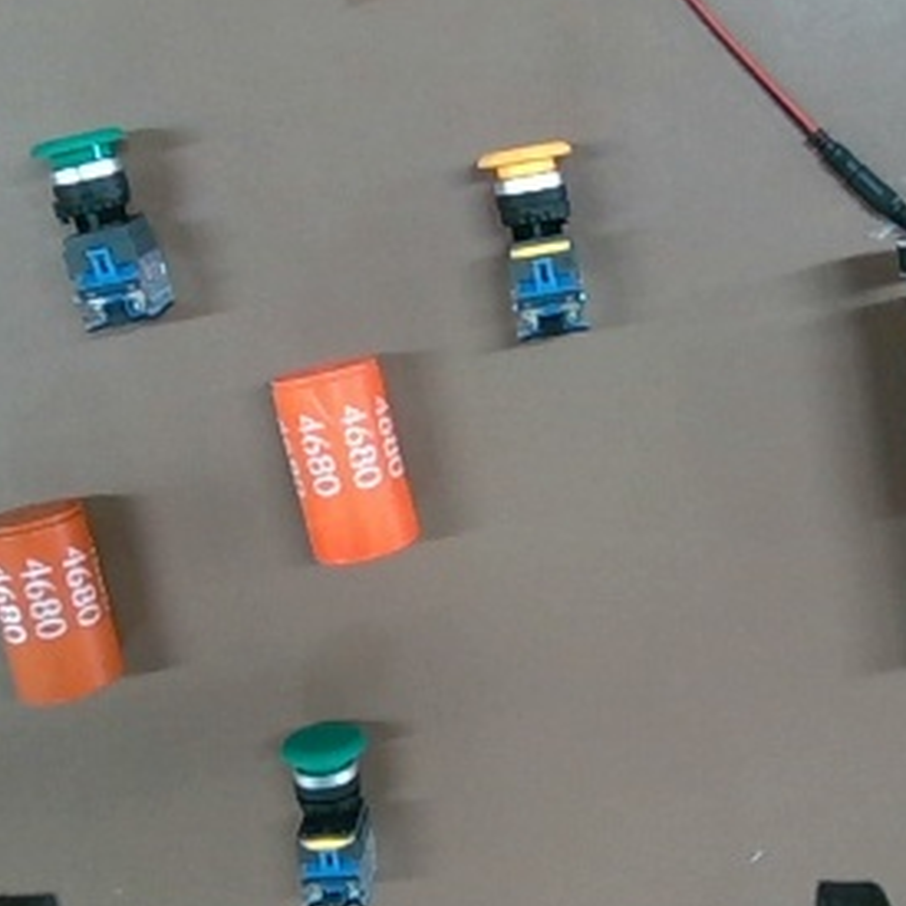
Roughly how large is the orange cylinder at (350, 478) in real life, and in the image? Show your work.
Actual span ~ 8.2 cm
Edges: (322, 366), (370, 557)
Span in the image = sqrt((370 - 322)**2 + (557 - 366)**2) = 197 px
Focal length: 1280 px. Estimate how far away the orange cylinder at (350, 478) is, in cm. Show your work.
Depth = focal length * actual span / span in the image = 1280 * 8.2 / 197 = 53.3 cm
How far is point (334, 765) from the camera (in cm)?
56.1
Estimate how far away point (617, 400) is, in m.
0.564
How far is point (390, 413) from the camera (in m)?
0.565
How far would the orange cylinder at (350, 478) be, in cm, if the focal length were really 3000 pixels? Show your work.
Depth = focal length * actual span / span in the image = 3000 * 8.2 / 197 = 124.9 cm
